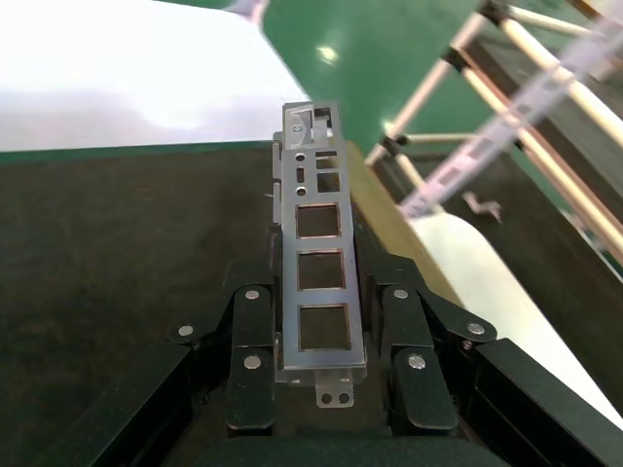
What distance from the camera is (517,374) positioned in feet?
0.313

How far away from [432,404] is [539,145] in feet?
2.818

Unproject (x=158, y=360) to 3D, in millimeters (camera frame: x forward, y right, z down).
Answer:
(96, -36, 29)

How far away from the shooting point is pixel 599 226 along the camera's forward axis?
74.4 centimetres

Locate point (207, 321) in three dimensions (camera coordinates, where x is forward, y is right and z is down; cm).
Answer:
(11.1, -2.8, 2.3)

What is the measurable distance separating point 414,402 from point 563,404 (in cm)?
3.1

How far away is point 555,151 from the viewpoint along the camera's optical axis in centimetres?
80.0

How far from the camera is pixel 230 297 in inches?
4.76

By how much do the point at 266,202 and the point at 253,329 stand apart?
267 mm

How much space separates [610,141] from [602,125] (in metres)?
0.048

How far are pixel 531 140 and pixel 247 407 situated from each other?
0.885m

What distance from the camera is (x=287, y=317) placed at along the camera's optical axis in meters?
0.142

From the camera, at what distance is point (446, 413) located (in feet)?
0.278

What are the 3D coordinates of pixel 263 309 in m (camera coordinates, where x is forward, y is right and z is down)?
(0.115, -0.013, 0.021)

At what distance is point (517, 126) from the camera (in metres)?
0.502

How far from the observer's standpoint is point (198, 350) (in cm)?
10.3

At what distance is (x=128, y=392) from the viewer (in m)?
0.087
